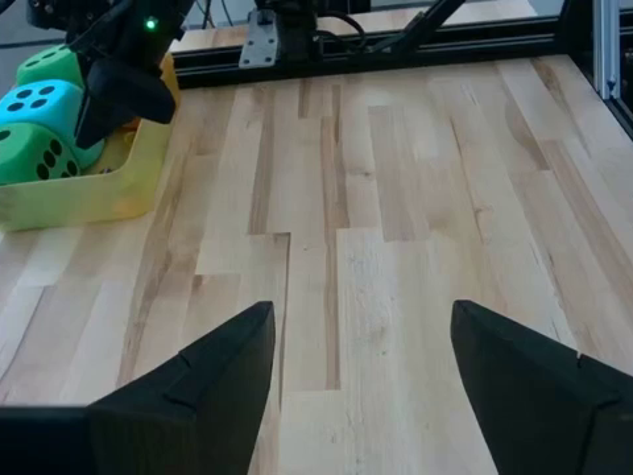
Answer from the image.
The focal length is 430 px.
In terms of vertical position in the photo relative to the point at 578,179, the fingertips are further down.
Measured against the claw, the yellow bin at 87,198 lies left.
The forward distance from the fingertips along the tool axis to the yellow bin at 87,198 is 30.5 cm.
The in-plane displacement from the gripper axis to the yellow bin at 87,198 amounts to 24.3 cm to the left and 4.6 cm down.
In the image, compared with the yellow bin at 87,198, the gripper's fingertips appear lower.
